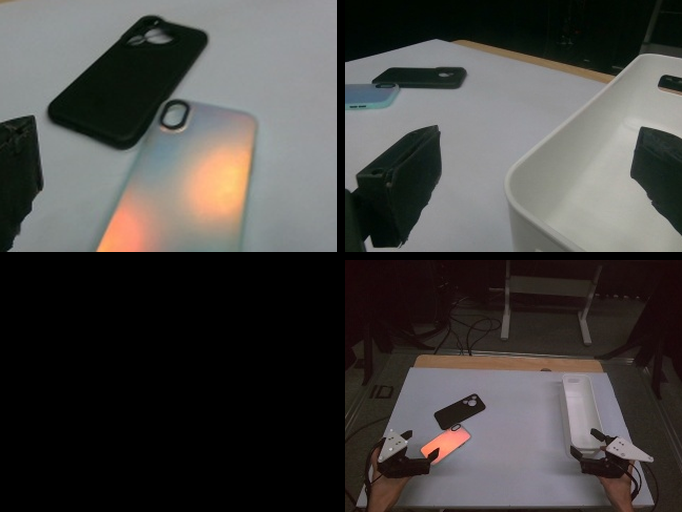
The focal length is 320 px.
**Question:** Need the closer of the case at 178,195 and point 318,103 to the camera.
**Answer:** The case at 178,195.

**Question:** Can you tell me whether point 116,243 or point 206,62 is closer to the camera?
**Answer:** Point 116,243.

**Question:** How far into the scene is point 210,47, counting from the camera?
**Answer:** 31.5cm.

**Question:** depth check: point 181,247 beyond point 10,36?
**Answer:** Nope.

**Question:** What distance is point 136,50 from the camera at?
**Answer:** 29.1cm.

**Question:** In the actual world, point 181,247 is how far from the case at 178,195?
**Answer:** 3.2cm.

